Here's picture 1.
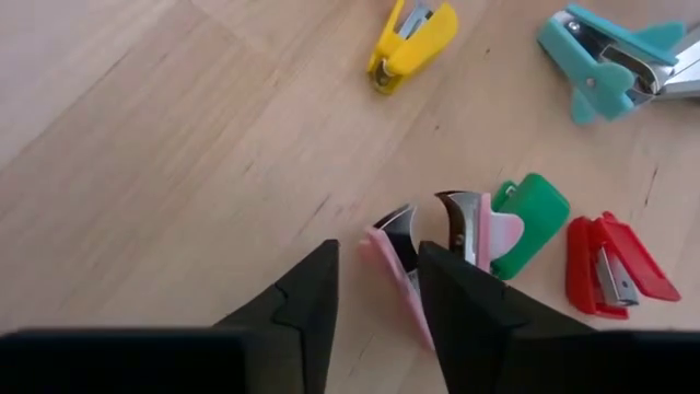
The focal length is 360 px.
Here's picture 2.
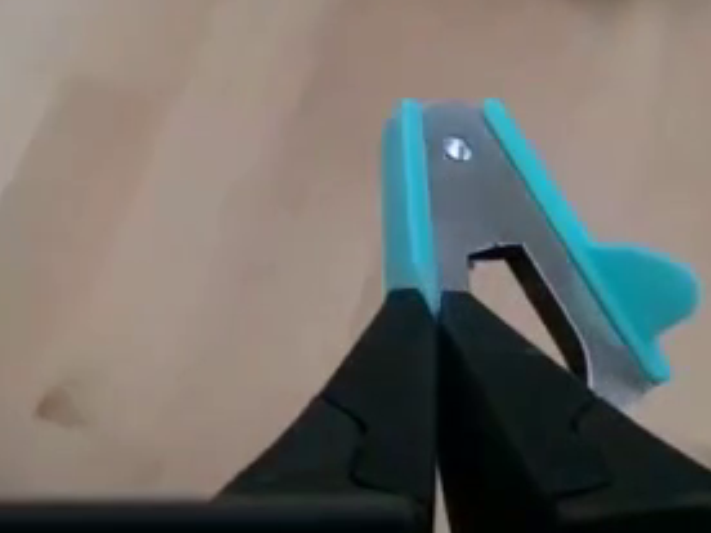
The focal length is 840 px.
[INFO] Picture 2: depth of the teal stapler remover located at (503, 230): 13 cm.
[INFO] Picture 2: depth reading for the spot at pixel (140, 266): 31 cm.
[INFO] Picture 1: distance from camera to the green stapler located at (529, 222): 12 cm.
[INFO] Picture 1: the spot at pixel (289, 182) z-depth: 12 cm.
